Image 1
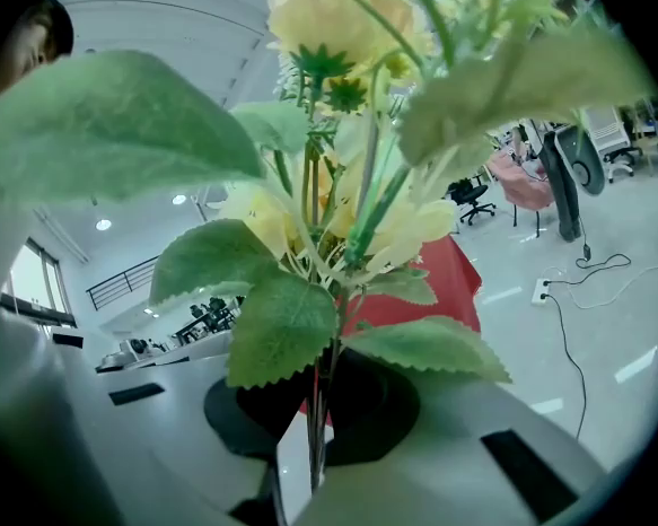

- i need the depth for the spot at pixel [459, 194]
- 237.8 cm.
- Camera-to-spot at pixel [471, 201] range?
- 224.6 cm.
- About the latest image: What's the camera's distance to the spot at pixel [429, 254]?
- 56.4 cm.
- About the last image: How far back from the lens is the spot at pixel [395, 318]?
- 36.5 cm.
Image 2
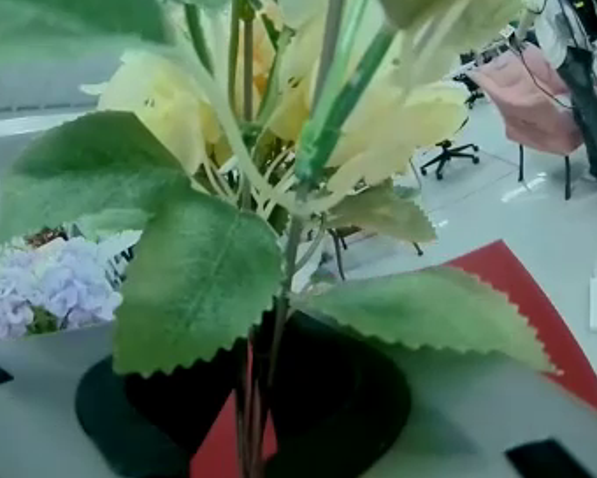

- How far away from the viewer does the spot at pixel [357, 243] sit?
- 240.3 cm.
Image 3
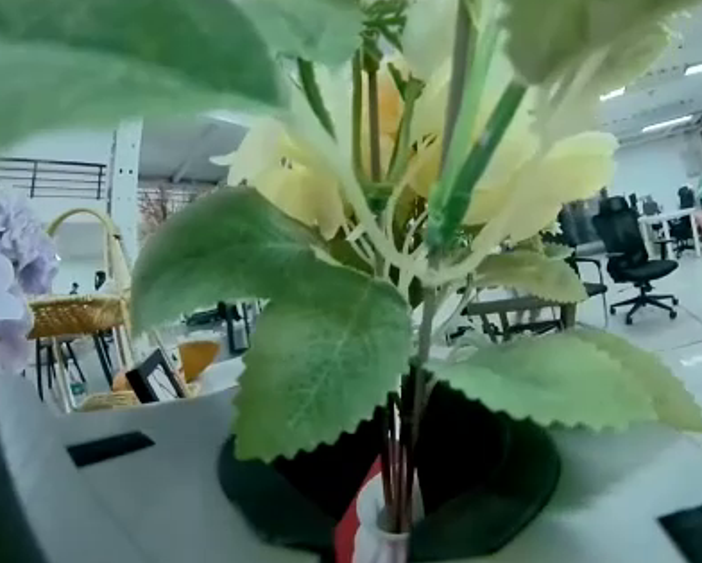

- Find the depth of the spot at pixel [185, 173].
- 99.7 cm.
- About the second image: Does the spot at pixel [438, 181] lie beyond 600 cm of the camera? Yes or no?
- No.
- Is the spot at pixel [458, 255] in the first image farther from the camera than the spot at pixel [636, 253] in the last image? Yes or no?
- No.
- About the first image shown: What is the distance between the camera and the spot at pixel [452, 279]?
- 37.8 cm.
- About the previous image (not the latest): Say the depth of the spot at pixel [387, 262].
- 194.5 cm.
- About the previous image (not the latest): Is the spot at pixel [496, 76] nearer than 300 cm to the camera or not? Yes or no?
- Yes.
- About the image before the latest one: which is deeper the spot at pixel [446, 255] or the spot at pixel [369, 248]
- The spot at pixel [369, 248].
